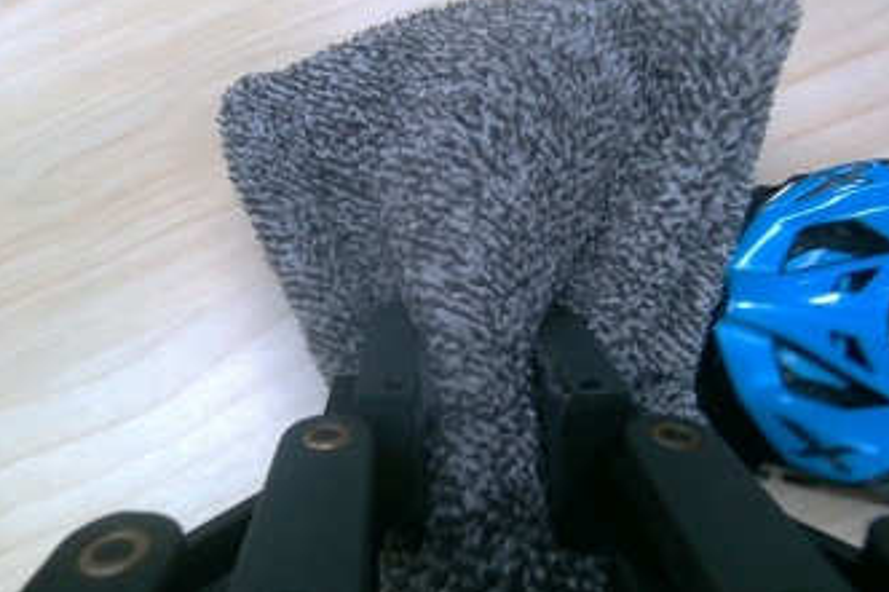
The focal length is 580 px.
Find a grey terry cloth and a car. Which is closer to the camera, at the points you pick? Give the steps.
Grey terry cloth: at (515, 188), depth ~ 8.8 cm
Car: at (850, 320), depth ~ 11.2 cm
Depths: 8.8 < 11.2
Closer: grey terry cloth
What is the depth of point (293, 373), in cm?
13.5
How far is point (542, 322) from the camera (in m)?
0.09
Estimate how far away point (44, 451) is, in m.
0.13
